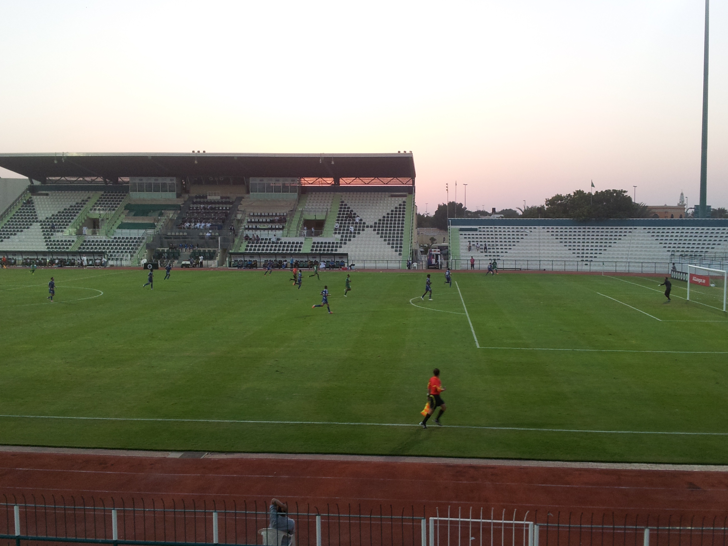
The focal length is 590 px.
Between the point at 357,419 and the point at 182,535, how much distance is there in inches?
212

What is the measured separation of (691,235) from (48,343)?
62870 millimetres

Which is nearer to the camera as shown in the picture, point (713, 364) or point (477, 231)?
point (713, 364)

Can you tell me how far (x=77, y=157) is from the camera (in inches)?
2561

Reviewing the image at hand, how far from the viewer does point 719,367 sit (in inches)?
715

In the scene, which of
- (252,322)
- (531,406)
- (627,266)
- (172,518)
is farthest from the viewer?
(627,266)

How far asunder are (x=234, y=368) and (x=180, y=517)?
339 inches

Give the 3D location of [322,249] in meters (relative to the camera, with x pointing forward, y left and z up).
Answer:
(64.05, 4.57, 2.60)

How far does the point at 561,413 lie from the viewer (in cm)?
1375

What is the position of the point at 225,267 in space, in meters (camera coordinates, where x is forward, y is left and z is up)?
(60.74, 14.45, 0.59)

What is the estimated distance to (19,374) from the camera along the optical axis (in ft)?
54.2

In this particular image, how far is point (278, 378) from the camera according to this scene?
16462mm

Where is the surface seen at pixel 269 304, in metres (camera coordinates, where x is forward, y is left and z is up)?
(31.06, 5.03, -1.69)

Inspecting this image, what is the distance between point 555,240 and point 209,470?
6085 cm

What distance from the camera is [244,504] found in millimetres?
9498

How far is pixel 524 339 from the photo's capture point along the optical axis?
22.0 meters

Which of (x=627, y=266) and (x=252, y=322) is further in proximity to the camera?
(x=627, y=266)

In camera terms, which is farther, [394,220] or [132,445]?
[394,220]

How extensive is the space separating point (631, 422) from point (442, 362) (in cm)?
633

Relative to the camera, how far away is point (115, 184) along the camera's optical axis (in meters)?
75.9

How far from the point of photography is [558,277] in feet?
167

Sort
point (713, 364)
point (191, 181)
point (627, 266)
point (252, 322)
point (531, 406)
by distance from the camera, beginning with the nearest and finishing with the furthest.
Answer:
point (531, 406) < point (713, 364) < point (252, 322) < point (627, 266) < point (191, 181)

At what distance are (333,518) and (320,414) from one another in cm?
448
